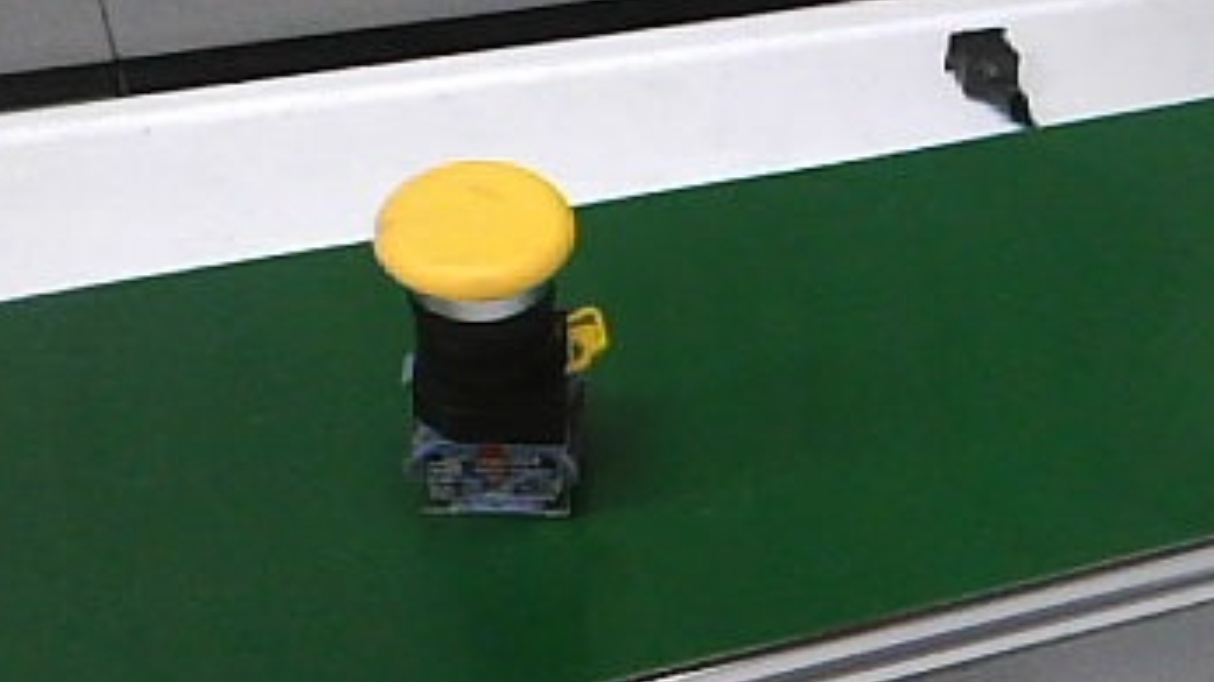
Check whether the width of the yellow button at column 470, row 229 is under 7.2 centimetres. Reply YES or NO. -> YES
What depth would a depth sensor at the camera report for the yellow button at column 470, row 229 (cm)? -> 31.5 centimetres
